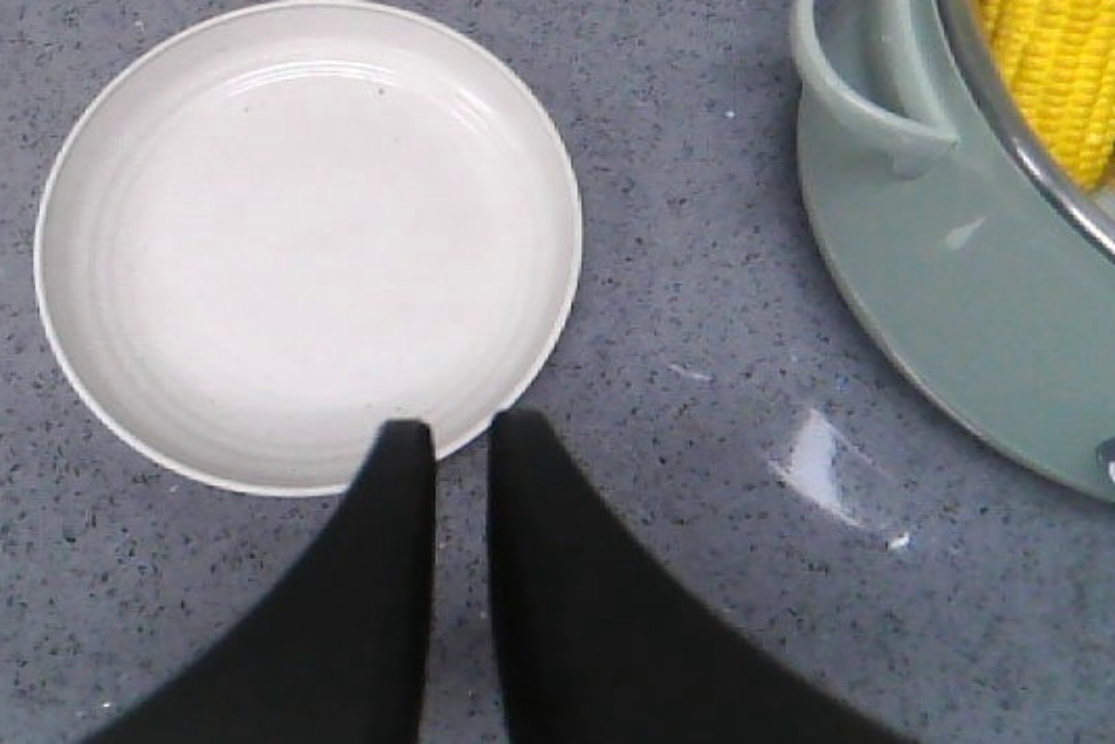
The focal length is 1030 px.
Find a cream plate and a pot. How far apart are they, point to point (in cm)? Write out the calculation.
Cream plate: pixel (311, 236), depth ~ 39.0 cm
Pot: pixel (997, 278), depth ~ 29.4 cm
Offset across the image ~ 20.8 cm
Depth offset = 39.0 - 29.4 = 9.6 cm
Total distance = sqrt(offset across the image**2 + depth offset**2) = sqrt(20.8**2 + 9.6**2) = 22.9 cm
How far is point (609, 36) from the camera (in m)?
0.444
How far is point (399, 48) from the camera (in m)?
0.414
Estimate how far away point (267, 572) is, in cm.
34.6
